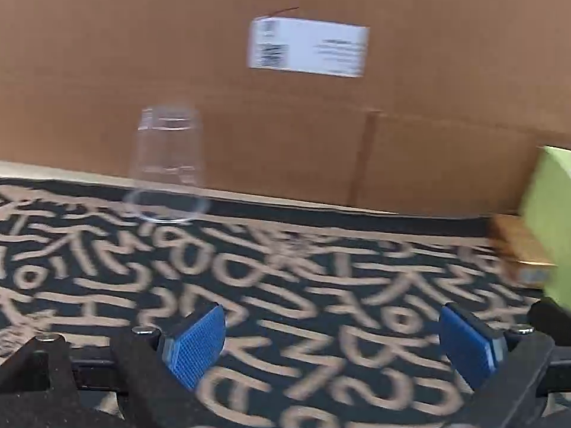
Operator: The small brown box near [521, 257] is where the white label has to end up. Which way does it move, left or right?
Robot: Right.
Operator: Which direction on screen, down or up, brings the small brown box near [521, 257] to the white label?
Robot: Up.
